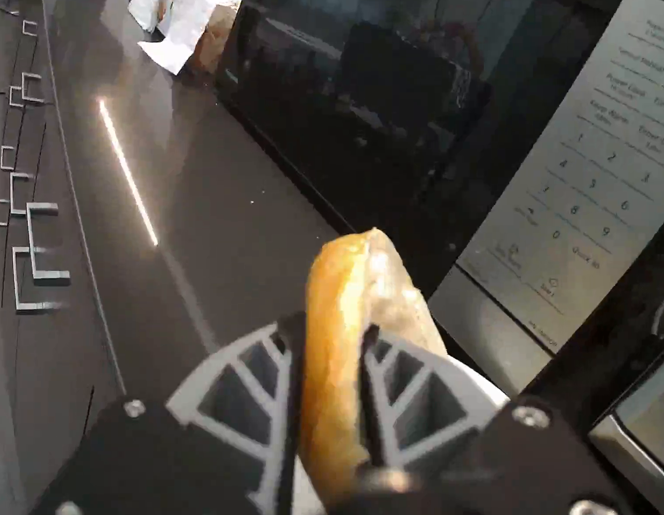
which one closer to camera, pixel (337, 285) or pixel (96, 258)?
Pixel (337, 285) is closer to the camera.

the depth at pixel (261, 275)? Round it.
It's roughly 28 centimetres from the lens.

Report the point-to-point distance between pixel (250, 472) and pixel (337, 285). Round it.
Straight line: 6 centimetres.

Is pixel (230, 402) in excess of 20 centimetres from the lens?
No.

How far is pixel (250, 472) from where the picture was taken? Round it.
I'd say 7 centimetres.

